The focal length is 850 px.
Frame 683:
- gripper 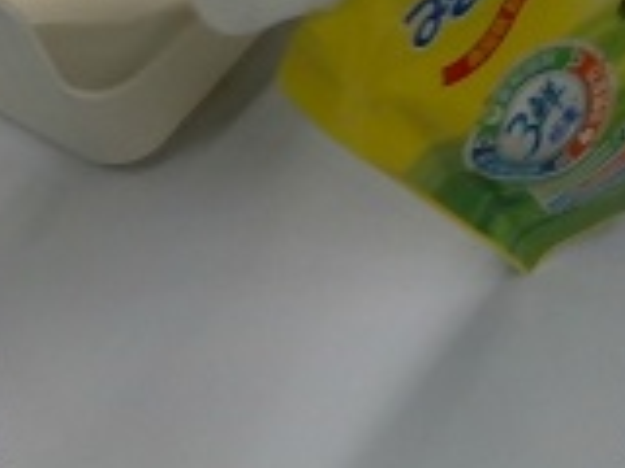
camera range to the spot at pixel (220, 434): 26.3 cm
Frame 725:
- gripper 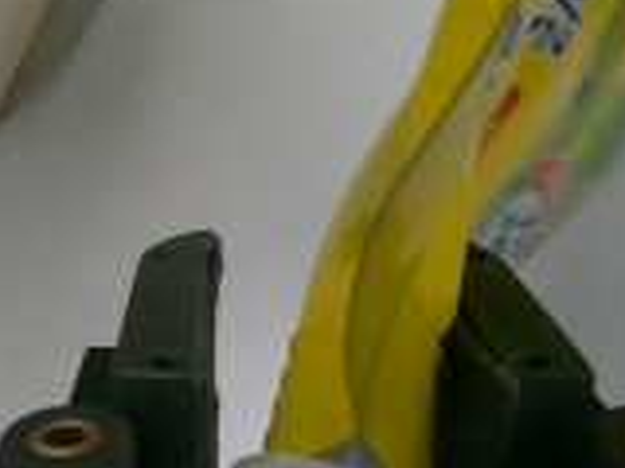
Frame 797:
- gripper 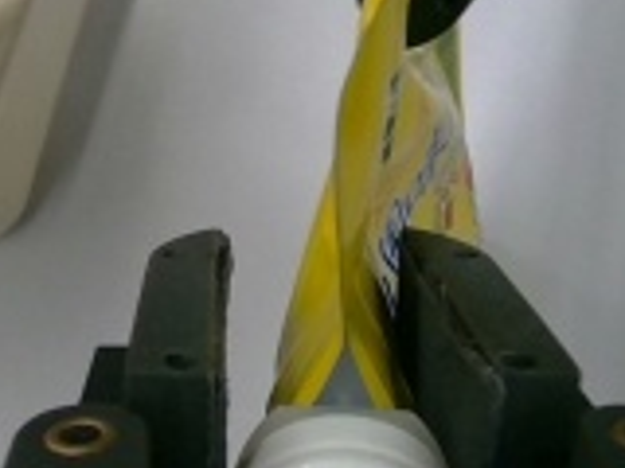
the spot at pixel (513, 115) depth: 29.4 cm
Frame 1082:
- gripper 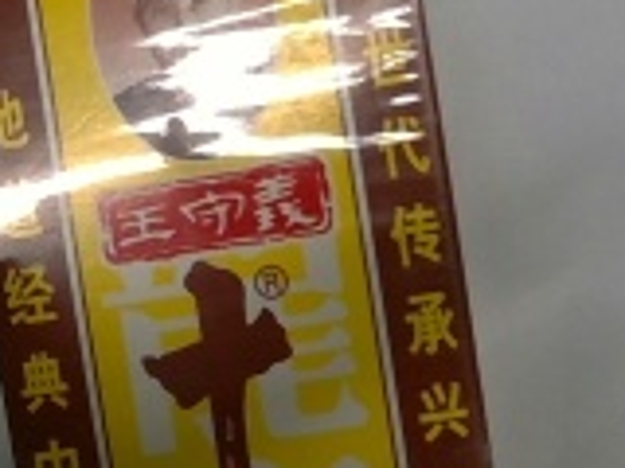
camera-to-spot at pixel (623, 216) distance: 13.1 cm
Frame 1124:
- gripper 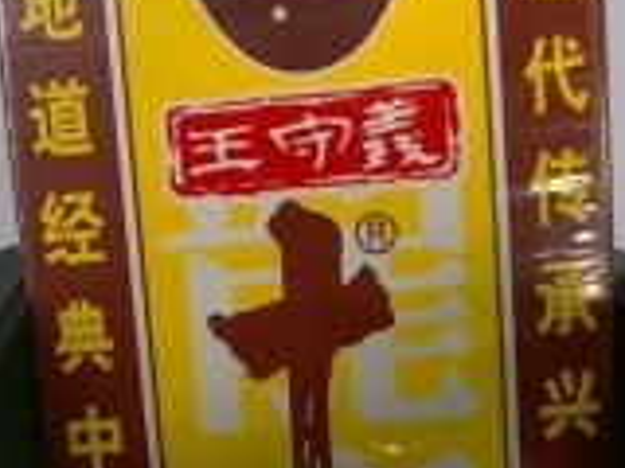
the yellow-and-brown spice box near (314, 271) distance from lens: 7.6 cm
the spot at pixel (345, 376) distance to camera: 7.7 cm
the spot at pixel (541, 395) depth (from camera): 7.9 cm
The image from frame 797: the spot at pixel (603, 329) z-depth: 27.2 cm
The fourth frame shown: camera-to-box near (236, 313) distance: 10.1 cm
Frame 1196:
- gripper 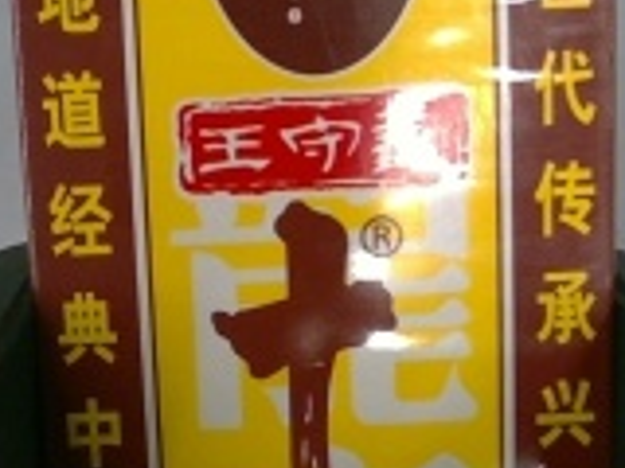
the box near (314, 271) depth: 7.6 cm
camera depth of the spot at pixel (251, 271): 7.6 cm
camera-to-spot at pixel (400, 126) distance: 7.7 cm
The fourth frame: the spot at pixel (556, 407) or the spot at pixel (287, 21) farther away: the spot at pixel (556, 407)
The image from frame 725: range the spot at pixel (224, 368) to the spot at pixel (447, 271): 16.8 cm
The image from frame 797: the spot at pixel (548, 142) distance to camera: 29.0 cm
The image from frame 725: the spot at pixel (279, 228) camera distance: 26.2 cm
